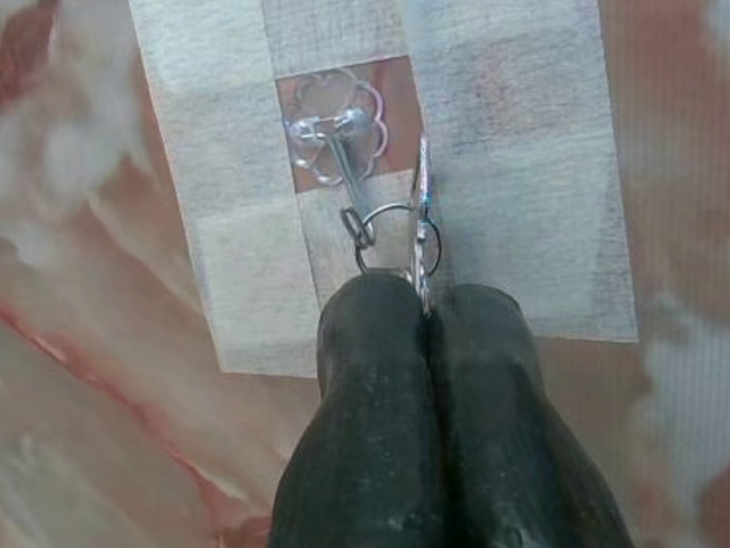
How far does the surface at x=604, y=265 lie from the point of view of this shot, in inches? Somewhere near 4.6 inches.
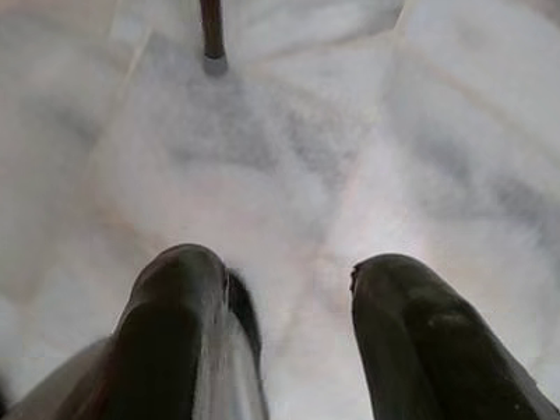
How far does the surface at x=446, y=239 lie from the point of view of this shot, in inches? Somewhere near 24.6 inches.
